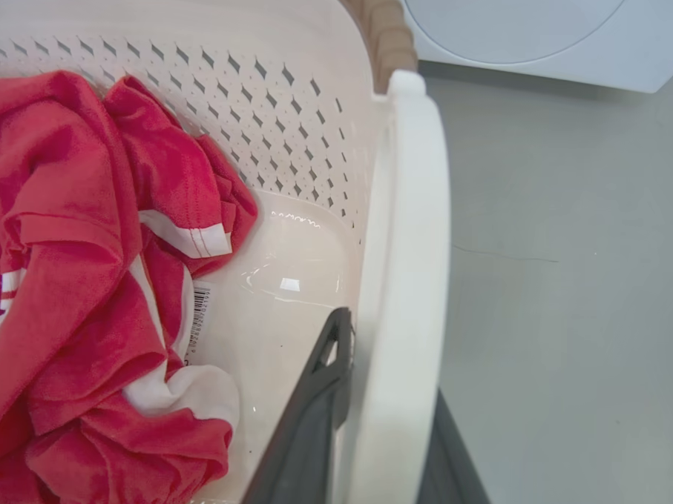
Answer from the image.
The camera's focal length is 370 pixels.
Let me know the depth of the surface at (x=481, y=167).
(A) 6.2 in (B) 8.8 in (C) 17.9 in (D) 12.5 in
B
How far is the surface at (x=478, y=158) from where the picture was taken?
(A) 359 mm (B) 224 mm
B
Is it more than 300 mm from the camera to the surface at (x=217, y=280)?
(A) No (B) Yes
A
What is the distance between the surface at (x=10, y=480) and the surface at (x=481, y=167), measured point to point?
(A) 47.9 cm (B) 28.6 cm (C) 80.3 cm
B
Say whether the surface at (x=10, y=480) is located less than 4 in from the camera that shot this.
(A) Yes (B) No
B
